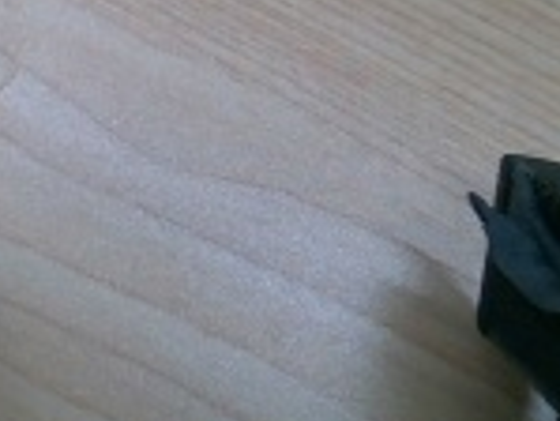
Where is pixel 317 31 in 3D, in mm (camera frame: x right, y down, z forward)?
(5, -27, 127)

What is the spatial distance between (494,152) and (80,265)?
2.38 inches

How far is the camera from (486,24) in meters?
0.134

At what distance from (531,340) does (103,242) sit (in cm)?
5.1

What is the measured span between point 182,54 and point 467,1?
0.153 feet

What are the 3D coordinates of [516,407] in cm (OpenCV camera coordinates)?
(2.7, 2.3, 10.8)

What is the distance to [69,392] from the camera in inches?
3.82

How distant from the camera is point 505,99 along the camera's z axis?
12.8 centimetres

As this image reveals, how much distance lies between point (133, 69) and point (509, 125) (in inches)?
2.15

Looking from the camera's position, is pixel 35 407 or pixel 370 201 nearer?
pixel 35 407

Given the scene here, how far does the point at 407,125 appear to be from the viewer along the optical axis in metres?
0.123

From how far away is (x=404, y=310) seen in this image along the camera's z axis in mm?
111

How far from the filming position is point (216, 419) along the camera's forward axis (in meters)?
0.100

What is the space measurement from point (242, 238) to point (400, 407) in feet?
0.091

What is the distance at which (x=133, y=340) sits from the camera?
102 mm

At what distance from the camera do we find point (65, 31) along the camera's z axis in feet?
0.388

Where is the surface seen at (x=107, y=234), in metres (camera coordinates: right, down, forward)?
(-0.023, 0.003, 0.107)

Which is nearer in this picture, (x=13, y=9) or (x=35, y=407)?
(x=35, y=407)

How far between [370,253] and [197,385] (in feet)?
0.096

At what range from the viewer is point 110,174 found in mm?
110

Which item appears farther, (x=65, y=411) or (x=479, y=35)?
(x=479, y=35)
